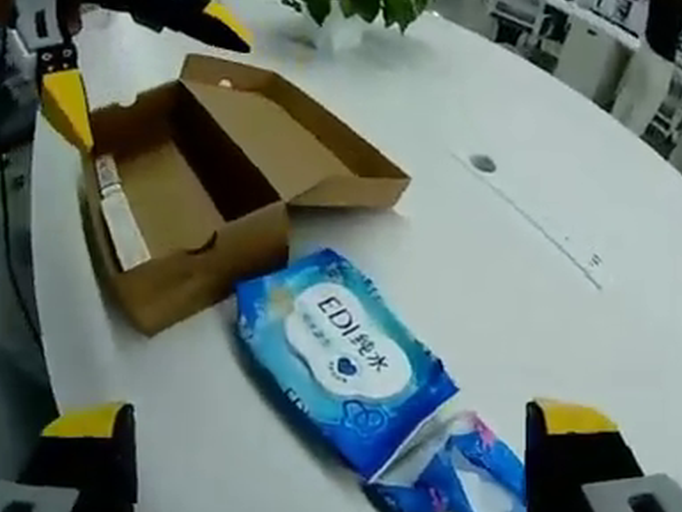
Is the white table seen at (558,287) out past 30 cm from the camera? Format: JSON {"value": true}
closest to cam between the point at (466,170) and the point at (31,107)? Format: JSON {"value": "point at (466,170)"}
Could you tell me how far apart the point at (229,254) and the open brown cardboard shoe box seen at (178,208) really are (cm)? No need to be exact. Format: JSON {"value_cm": 15}
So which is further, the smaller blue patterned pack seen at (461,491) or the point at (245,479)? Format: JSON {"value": "point at (245,479)"}
